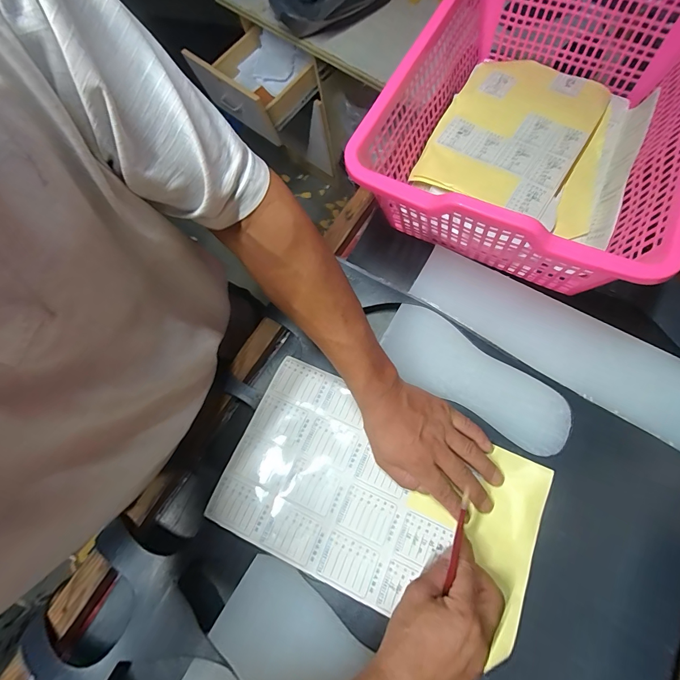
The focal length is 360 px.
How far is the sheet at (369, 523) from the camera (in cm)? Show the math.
Endpoints: (245, 429), (530, 576)
Physical size ≈ 36.7 cm
Size in the image = sqrt((530 - 245)^2 + (576 - 429)^2) = 321 px
Depth = focal length * physical size / size in the image = 360 * 36.7 / 321 = 41.2 cm
